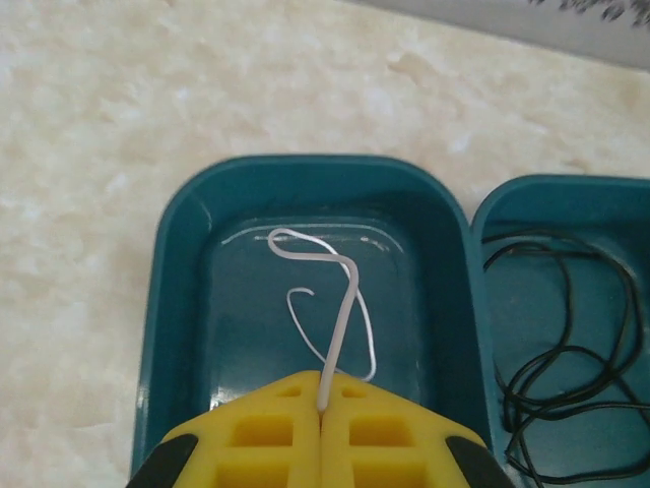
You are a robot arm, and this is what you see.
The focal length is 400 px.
Depth reading at pixel 562,358 in mm?
261 millimetres

Measure pixel 594,104 to pixel 147,193, straight line. Give it in mm.
365 millimetres

Of the two, pixel 594,104 and pixel 112,266, which one is farther back?
Pixel 594,104

Could you estimate how far pixel 272,315 is from the camera in mm?
255 millimetres

Say how far pixel 562,358 is from pixel 528,86. Give it in mm.
220 millimetres

is pixel 528,86 further away than 200 millimetres from cam
Yes

